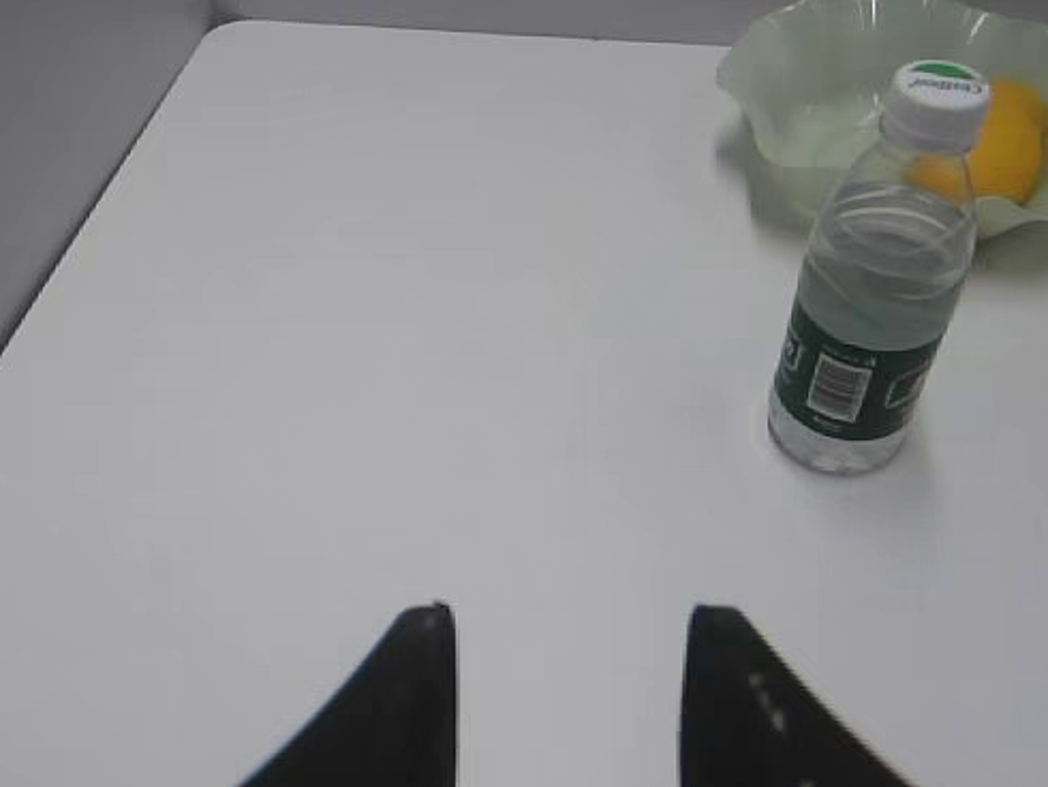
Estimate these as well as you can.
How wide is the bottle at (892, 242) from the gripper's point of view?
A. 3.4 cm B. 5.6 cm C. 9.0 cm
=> B. 5.6 cm
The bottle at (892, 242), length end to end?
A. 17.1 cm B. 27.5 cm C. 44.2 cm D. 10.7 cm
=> A. 17.1 cm
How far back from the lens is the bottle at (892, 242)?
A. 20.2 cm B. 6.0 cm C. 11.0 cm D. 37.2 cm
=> D. 37.2 cm
